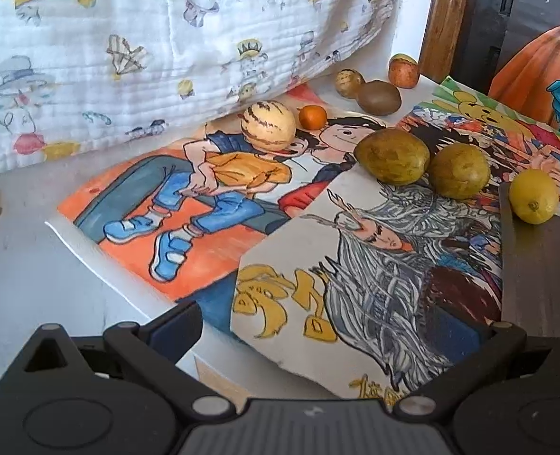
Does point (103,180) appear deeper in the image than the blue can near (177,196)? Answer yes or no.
Not in frame
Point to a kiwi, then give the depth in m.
(378,97), 0.449 metres
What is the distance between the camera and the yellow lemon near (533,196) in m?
Roughly 0.264 metres
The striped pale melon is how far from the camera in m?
Roughly 0.317 metres
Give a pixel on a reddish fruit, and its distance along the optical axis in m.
(404,72), 0.595 metres
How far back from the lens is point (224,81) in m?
Roughly 0.293 metres
